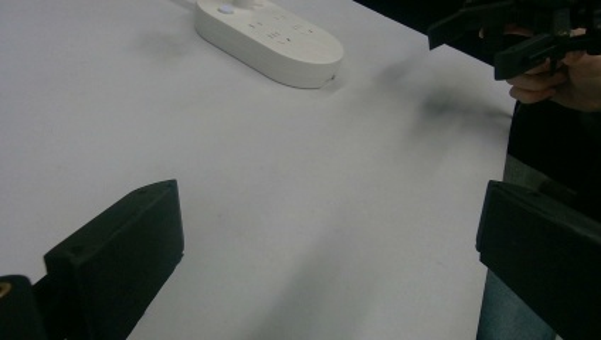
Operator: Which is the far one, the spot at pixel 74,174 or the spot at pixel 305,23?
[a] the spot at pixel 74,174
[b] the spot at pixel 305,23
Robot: [b]
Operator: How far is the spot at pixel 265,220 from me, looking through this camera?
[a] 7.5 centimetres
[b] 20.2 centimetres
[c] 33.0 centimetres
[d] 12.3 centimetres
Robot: [b]
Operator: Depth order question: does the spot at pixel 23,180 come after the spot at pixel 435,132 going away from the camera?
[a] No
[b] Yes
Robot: [a]
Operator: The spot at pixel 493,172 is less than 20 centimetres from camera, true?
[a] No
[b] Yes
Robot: [a]
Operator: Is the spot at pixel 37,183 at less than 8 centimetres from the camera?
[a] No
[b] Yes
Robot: [a]
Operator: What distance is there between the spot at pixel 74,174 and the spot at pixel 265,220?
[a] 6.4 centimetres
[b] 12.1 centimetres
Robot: [b]
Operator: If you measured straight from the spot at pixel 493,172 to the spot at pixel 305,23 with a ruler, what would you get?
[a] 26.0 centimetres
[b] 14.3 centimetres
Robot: [a]
